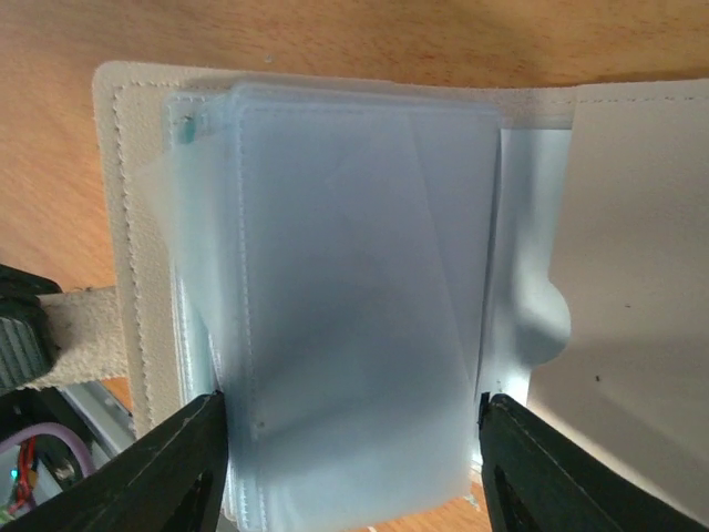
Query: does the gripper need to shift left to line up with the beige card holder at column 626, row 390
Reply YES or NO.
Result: NO
